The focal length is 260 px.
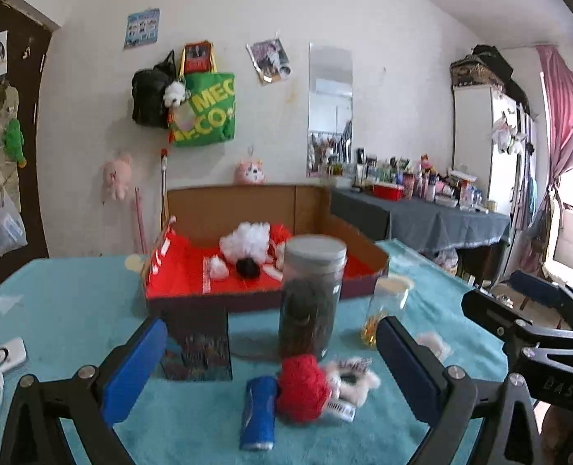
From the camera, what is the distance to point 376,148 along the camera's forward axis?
1553 millimetres

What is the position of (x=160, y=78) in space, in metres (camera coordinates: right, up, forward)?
(-0.578, 0.740, 0.927)

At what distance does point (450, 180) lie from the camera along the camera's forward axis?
4.704 feet

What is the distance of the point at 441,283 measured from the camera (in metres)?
0.424

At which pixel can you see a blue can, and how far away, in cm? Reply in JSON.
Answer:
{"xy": [258, 412], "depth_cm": 16.6}

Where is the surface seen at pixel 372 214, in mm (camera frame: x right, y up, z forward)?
(355, 75, 1007)

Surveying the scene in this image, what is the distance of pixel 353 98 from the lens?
141.7cm

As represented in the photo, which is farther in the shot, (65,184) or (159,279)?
(65,184)

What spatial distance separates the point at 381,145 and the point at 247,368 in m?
1.658

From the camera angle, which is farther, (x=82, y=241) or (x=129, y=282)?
(x=82, y=241)

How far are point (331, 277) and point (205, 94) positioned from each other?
1.147 meters

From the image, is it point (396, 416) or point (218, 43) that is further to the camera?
point (218, 43)

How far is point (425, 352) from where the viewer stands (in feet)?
0.240

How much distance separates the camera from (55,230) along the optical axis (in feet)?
3.693

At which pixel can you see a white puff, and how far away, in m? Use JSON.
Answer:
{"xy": [245, 243], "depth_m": 0.435}

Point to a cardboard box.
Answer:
[270,286]

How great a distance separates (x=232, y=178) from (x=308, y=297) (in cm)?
125.6

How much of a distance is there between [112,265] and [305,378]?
1.474 ft

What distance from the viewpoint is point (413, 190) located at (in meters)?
1.392

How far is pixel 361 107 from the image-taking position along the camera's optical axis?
1447 millimetres
